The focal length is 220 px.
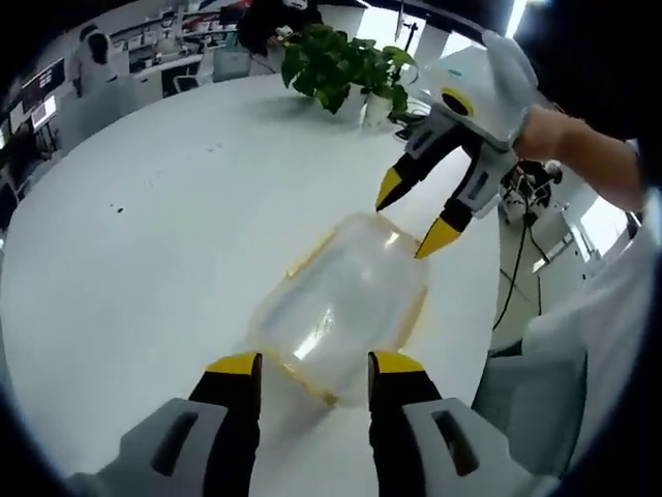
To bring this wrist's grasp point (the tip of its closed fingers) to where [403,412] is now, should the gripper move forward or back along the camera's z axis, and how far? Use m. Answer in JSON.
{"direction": "back", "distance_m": 0.073}

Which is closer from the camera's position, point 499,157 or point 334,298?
point 499,157

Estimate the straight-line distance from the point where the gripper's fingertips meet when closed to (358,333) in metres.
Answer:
0.119

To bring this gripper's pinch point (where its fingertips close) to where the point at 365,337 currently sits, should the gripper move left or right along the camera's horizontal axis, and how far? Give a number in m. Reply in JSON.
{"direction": "right", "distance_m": 0.048}

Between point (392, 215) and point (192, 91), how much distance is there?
3.037 ft

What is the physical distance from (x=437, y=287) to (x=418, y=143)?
0.672 feet

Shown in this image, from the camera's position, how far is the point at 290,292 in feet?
0.788

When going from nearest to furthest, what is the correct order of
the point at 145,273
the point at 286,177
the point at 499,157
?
the point at 499,157 → the point at 145,273 → the point at 286,177

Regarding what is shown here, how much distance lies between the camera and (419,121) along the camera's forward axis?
63.3 centimetres

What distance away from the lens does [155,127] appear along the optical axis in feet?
1.312

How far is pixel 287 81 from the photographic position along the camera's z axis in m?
0.427

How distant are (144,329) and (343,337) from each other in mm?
228

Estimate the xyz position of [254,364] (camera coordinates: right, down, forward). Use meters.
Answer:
(-0.034, 0.055, 0.092)

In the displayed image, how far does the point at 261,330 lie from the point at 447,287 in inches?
10.49

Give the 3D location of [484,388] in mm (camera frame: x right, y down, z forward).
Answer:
(233, 201, 206)

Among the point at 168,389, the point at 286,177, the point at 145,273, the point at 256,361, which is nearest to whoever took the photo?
the point at 256,361

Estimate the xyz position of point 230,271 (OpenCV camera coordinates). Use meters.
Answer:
(-0.110, 0.024, 0.237)

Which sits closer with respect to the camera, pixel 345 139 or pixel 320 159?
pixel 320 159

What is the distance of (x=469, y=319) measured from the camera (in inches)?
10.53

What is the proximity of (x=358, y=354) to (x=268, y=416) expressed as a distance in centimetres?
11.5

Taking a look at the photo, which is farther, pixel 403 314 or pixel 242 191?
pixel 242 191

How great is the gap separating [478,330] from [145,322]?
0.447 m

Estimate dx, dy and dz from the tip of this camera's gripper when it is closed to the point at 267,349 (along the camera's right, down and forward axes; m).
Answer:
(-0.055, 0.048, 0.074)

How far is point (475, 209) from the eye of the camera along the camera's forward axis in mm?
145

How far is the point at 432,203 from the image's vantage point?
411 mm

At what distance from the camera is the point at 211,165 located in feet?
1.106

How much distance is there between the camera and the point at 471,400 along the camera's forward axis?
194 millimetres
